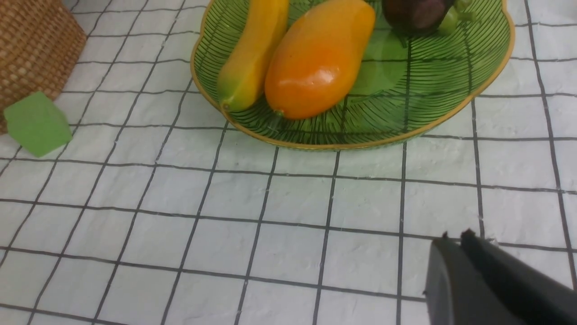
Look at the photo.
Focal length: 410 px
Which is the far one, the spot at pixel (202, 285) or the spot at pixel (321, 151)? spot at pixel (321, 151)
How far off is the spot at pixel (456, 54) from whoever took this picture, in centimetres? 33.2
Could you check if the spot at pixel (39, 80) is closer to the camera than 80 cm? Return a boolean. True
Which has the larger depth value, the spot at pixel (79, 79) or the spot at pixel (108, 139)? spot at pixel (79, 79)
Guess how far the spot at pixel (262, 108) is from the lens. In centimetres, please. 33.7
